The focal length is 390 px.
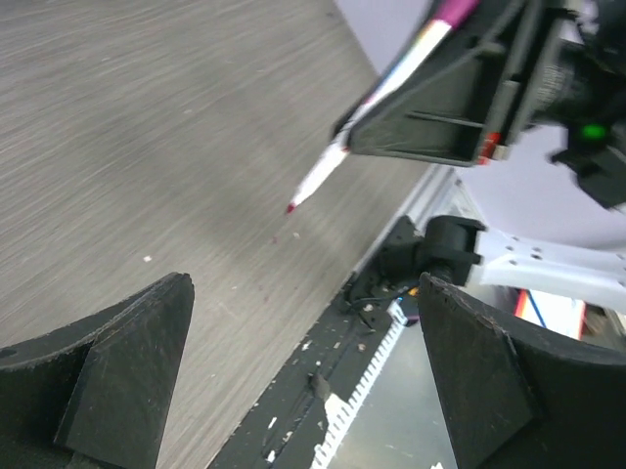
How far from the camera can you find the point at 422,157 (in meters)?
0.22

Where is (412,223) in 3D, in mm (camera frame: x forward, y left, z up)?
(639, -163, 22)

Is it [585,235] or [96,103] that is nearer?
[96,103]

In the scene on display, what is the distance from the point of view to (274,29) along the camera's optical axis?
53.8 centimetres

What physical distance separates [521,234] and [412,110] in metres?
0.70

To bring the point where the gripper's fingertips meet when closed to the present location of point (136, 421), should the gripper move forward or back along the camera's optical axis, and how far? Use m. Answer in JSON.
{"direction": "back", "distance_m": 0.050}

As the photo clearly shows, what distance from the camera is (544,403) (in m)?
0.07

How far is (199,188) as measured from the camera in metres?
0.42

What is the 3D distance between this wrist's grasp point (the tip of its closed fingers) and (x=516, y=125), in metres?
0.16

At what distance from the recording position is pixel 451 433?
11.7cm

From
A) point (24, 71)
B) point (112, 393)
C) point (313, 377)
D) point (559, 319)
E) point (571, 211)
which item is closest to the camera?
point (112, 393)

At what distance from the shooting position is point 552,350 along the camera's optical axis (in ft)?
0.25

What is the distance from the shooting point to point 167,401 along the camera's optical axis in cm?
12.2

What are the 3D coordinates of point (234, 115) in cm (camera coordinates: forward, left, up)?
(46.7, 9.7, 14.7)

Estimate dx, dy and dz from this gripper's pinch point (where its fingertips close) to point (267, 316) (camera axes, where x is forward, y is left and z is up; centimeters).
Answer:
(29.3, 5.0, -7.3)

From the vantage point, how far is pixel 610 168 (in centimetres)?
26.4

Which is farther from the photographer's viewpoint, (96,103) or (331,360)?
(331,360)

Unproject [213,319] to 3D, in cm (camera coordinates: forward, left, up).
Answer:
(40.1, 10.5, -8.6)

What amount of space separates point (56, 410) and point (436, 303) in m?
0.11

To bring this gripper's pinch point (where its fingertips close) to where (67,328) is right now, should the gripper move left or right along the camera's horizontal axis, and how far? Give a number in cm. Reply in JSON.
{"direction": "left", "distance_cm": 5.6}

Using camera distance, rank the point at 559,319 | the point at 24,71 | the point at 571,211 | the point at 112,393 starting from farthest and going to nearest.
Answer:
1. the point at 559,319
2. the point at 571,211
3. the point at 24,71
4. the point at 112,393

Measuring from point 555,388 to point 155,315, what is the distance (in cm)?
10.0

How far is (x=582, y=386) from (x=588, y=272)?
17.51 inches

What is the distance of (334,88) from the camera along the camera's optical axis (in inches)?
23.41

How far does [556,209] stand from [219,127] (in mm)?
636

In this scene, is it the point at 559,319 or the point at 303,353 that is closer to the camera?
the point at 303,353

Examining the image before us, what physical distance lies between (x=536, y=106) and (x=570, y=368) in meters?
0.22
